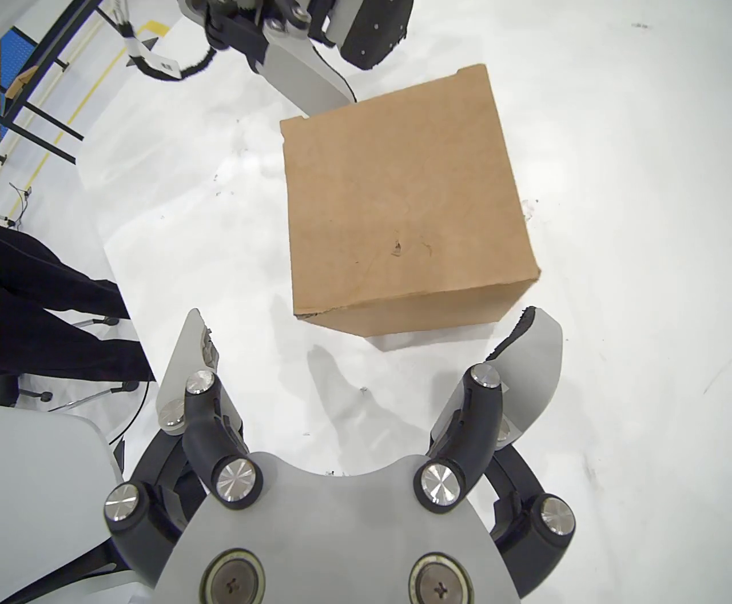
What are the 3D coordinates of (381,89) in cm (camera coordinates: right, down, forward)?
(2.7, -17.0, 22.2)

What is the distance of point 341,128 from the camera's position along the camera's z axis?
0.104m

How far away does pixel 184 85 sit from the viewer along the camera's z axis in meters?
0.346

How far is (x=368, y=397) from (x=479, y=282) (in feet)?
0.382

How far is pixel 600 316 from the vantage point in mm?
134

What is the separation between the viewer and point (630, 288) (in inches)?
5.15

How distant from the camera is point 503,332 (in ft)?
0.491

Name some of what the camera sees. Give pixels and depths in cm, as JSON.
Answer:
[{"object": "carton", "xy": [400, 217], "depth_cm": 9.1}]

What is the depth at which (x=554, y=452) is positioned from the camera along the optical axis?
0.128 meters

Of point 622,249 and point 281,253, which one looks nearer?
point 622,249

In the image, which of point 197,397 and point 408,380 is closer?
point 197,397

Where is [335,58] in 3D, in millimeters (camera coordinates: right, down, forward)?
(-12, -223, 250)

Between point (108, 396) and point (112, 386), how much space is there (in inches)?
2.61

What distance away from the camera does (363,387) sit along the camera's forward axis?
0.172m

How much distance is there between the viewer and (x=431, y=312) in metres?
0.110

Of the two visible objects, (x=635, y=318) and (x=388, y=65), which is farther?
(x=388, y=65)

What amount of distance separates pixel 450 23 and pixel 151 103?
396mm

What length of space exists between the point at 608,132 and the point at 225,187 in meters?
0.302
